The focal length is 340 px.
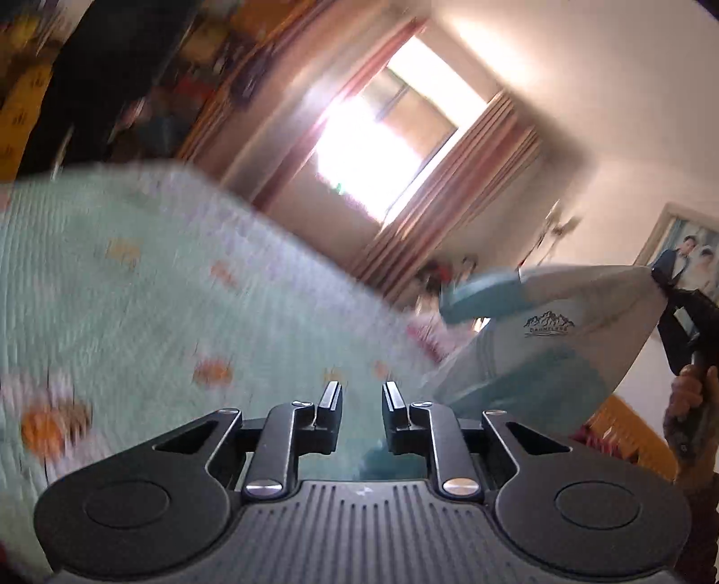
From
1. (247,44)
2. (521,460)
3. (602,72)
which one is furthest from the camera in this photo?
(247,44)

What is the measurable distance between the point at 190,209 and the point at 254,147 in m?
1.30

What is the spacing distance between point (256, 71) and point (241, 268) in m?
1.72

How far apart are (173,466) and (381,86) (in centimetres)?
359.8

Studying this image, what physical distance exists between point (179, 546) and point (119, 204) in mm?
1016

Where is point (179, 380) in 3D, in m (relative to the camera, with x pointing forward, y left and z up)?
(0.467, 0.289, -0.111)

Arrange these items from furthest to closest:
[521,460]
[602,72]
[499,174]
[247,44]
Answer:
1. [499,174]
2. [247,44]
3. [602,72]
4. [521,460]

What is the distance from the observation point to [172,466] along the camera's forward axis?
0.06 metres

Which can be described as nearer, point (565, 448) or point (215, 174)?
point (565, 448)

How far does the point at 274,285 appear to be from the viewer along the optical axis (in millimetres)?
1089

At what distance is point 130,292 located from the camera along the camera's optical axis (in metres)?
0.53

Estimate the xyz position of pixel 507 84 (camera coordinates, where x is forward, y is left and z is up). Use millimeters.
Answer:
(2193, -1231, 1931)

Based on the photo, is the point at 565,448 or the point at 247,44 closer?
the point at 565,448

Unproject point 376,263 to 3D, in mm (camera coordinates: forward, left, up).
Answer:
(2816, -110, 400)

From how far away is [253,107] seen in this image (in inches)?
78.81

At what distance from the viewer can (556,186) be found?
2527mm

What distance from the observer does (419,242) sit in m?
2.79

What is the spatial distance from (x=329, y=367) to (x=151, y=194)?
85.7 cm

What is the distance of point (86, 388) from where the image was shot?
0.32m

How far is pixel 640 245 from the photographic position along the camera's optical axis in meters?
1.60

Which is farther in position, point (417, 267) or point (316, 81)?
point (417, 267)

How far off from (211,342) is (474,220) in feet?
9.00

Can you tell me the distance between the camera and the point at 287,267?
1349mm
